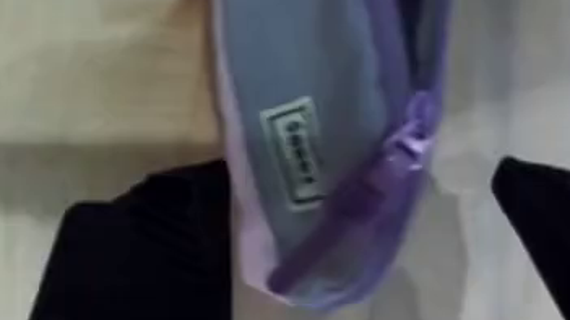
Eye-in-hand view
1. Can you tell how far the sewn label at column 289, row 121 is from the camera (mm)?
The sewn label at column 289, row 121 sits about 208 millimetres away.
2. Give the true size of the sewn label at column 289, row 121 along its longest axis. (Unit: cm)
Around 3.8 centimetres, longest side.
